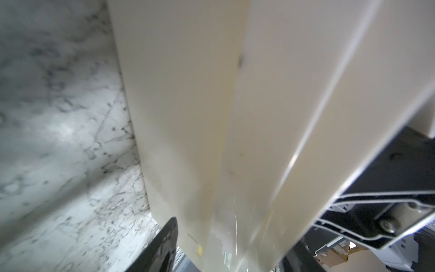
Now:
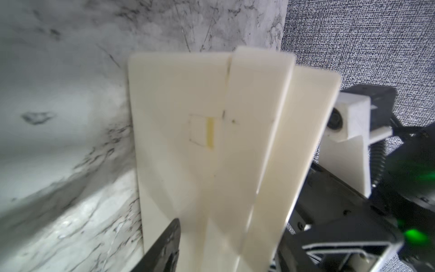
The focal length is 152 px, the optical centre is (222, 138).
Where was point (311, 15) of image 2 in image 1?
out of view
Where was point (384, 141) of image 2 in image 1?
out of view
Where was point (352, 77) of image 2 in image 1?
out of view
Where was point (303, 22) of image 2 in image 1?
out of view
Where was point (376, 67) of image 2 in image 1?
out of view
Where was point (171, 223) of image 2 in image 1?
on the gripper
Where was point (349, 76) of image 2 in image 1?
out of view
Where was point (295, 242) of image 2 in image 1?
on the gripper
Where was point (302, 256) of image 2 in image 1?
on the gripper
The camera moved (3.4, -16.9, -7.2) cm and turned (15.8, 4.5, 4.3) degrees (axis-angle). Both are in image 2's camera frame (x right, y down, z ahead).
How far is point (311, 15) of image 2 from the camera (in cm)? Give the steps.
Same point in image 1: out of view, so can't triangulate
Depth: about 38.0 cm
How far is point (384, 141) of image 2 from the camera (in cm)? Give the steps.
Same point in image 1: out of view, so can't triangulate
Depth: about 13.0 cm
